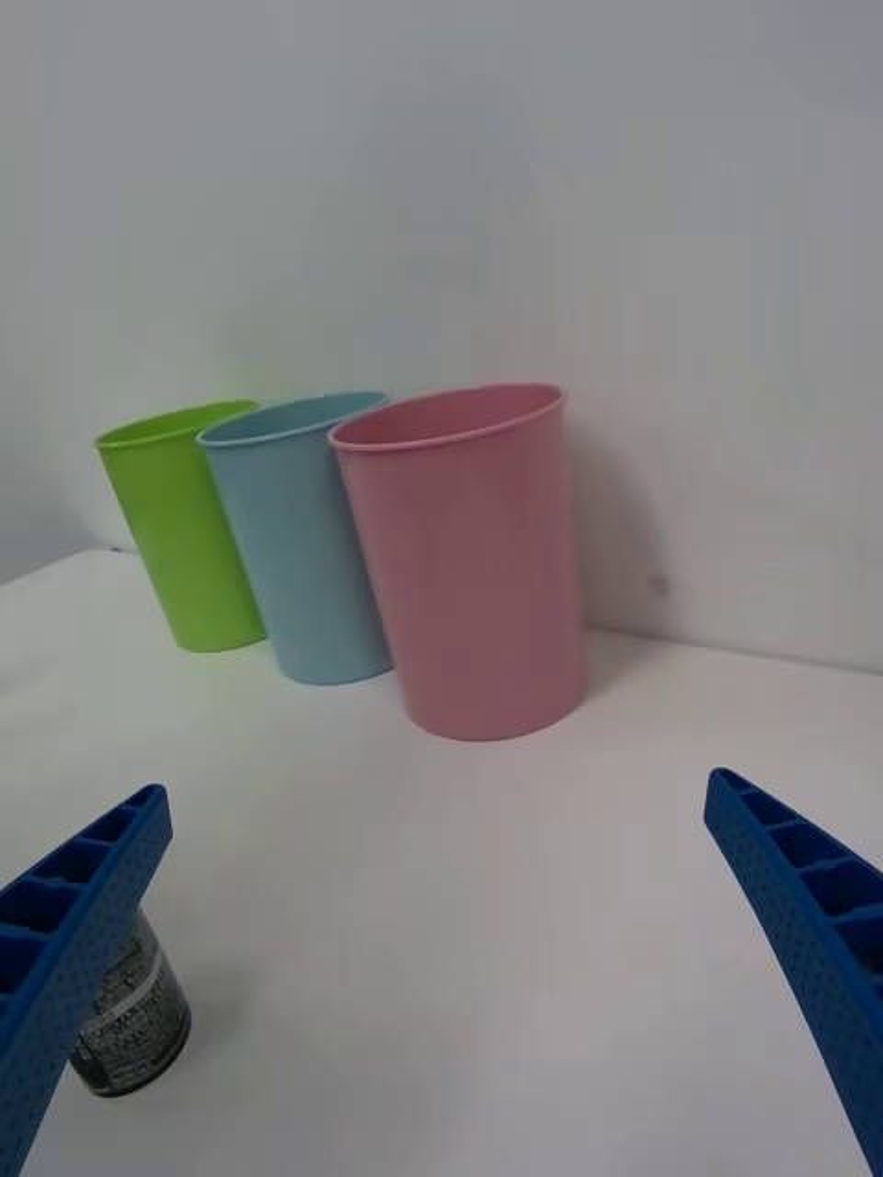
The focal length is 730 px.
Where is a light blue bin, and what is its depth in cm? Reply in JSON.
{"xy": [313, 534], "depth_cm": 57.1}
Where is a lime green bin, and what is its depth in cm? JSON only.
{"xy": [186, 523], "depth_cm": 67.6}
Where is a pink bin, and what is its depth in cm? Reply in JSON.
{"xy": [477, 554], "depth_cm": 46.0}
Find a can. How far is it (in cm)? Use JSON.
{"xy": [140, 1025], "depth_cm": 32.0}
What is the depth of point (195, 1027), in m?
0.352
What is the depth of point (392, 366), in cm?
64.3
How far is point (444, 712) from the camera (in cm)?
52.2
